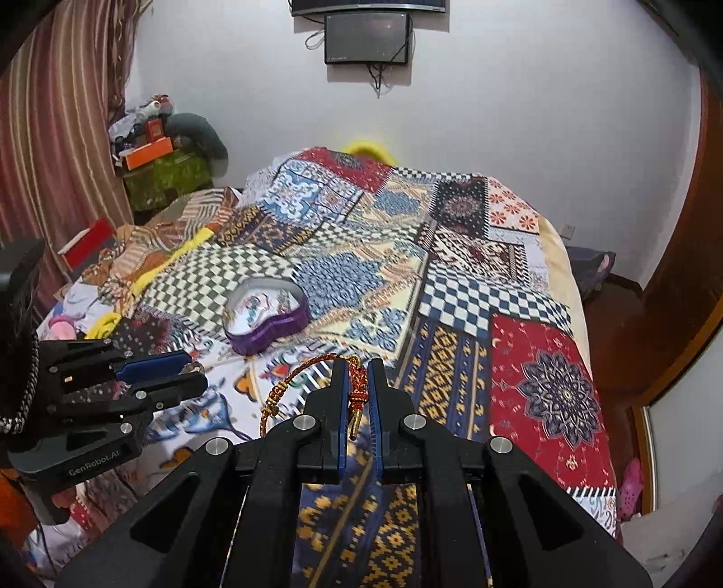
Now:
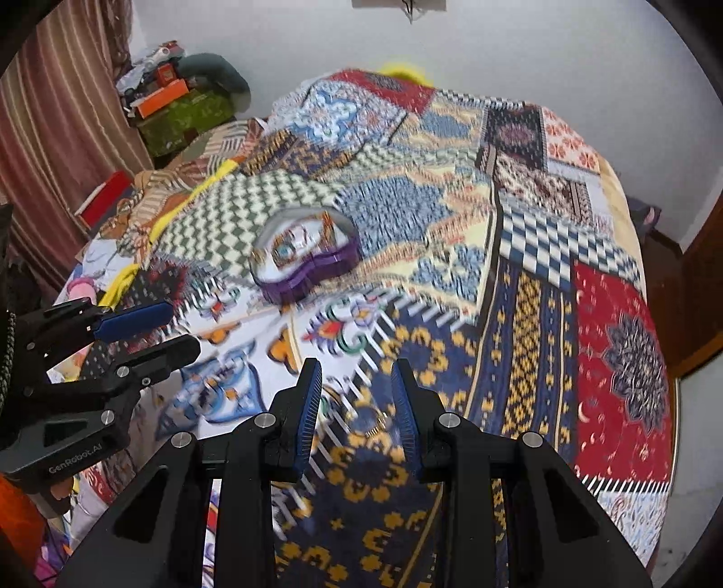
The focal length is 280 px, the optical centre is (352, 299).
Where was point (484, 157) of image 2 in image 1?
[423, 232]
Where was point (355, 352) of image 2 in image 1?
[298, 386]
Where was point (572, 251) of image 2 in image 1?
[492, 306]
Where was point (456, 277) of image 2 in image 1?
[379, 332]
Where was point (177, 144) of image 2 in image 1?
[157, 202]
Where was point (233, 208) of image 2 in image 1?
[209, 274]
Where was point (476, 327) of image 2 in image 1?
[394, 369]
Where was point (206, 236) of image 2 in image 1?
[186, 296]
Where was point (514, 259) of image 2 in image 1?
[433, 317]
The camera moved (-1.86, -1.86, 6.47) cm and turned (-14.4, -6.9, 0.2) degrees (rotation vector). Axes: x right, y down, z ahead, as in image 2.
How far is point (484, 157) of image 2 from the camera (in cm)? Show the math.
Same point in image 1: (423, 232)
Lens distortion: too large to triangulate
Depth by eye ≈ 34.2 cm
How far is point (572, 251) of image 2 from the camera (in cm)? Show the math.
Same point in image 1: (492, 306)
Lens distortion: too large to triangulate
Depth by eye ≈ 21.9 cm
